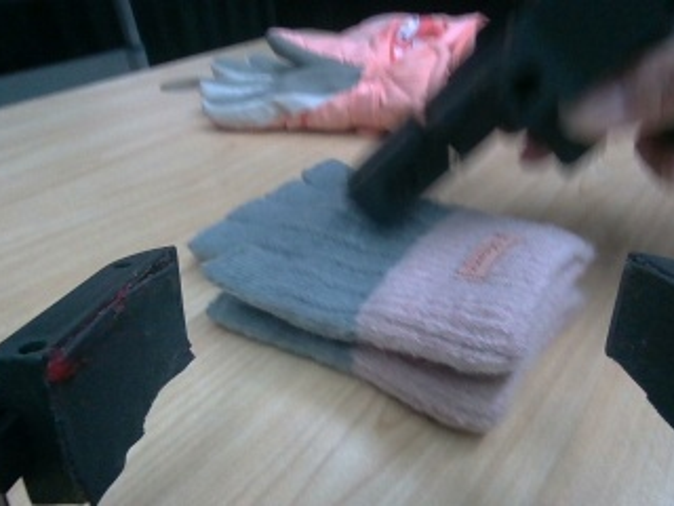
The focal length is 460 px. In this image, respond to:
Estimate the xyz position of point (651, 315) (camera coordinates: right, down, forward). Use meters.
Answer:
(0.055, 0.011, 0.077)

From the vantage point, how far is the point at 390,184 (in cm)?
16.9

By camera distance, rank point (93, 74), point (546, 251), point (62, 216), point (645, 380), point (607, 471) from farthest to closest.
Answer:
1. point (93, 74)
2. point (62, 216)
3. point (546, 251)
4. point (607, 471)
5. point (645, 380)

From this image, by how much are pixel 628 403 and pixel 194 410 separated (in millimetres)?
143

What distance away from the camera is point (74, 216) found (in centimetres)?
26.2

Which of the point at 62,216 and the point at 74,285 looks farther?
the point at 62,216

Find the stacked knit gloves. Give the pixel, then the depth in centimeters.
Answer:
(403,285), 15.3 centimeters

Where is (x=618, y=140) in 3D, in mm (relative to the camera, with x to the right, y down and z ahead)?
(195, -78, 308)

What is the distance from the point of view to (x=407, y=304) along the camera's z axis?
14.5 cm

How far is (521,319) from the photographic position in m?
0.129

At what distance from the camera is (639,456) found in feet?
0.430

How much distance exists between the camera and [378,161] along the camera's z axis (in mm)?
170

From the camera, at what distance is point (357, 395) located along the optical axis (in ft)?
0.507

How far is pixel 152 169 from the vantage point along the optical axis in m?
0.306

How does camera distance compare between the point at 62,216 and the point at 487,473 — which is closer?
the point at 487,473

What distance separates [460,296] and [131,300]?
0.096 metres

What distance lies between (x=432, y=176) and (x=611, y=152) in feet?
0.649

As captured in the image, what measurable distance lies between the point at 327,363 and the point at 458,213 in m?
0.079
